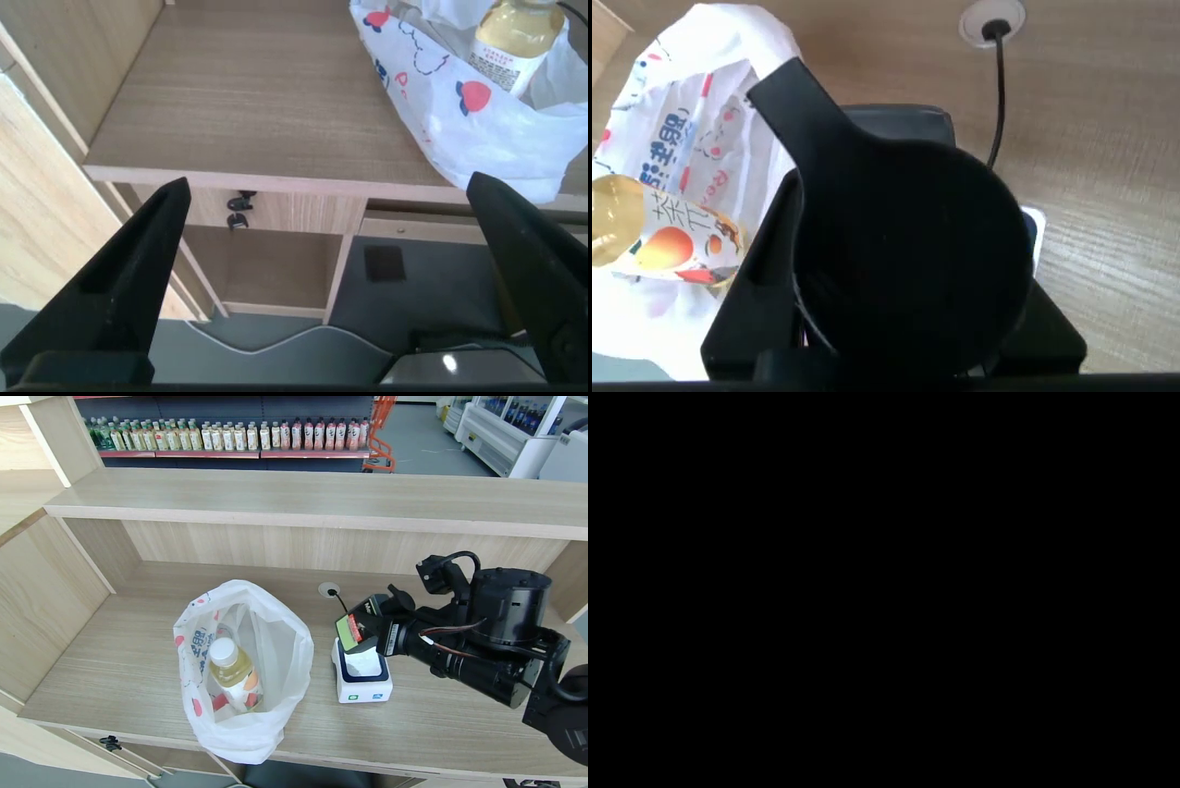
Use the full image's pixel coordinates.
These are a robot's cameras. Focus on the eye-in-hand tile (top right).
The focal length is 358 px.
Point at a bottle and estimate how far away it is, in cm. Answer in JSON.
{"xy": [628, 223], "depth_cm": 24.5}
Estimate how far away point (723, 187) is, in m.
0.392
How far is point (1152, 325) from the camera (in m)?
0.219
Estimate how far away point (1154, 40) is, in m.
0.283
